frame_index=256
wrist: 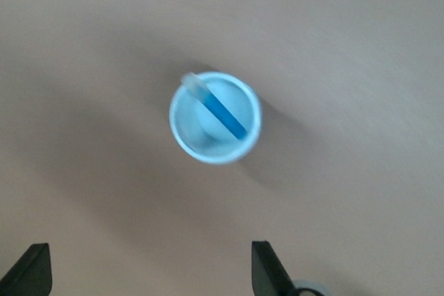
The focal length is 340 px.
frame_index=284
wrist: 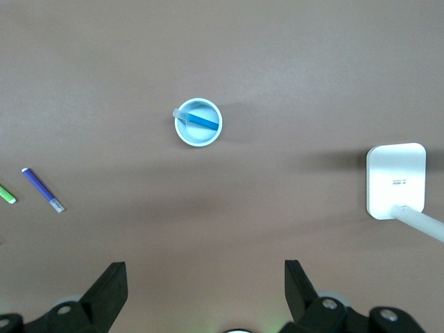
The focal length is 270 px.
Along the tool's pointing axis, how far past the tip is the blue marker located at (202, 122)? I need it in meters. 0.400 m
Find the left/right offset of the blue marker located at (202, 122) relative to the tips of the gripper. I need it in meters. left: 0.029 m
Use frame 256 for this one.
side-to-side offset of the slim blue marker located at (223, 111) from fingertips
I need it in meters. right: 0.068 m
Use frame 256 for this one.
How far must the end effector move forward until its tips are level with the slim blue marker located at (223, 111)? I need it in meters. 0.215 m
